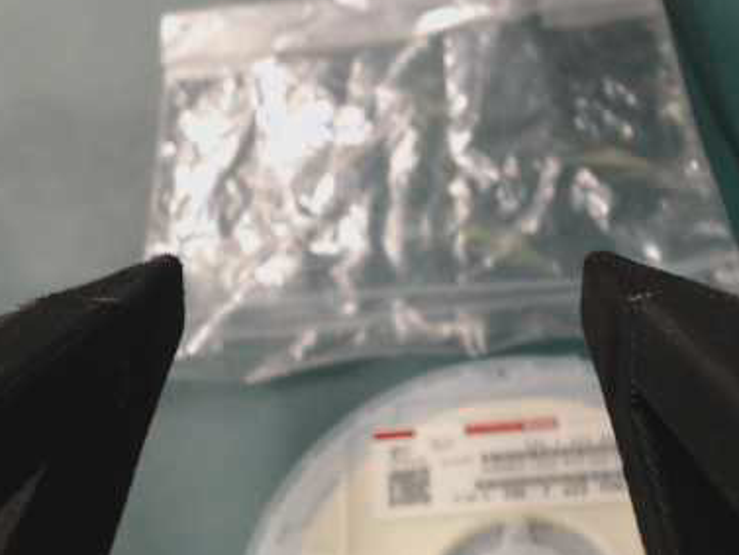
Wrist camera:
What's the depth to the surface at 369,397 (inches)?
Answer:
17.3 in or so.
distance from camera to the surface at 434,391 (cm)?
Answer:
It's roughly 43.2 cm from the lens.
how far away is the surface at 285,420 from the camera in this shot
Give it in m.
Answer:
It's 0.439 m away.
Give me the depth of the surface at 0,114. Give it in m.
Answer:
Estimated at 0.562 m.
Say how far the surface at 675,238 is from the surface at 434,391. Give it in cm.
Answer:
Straight line: 10.5 cm.
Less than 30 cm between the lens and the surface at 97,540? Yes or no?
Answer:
yes
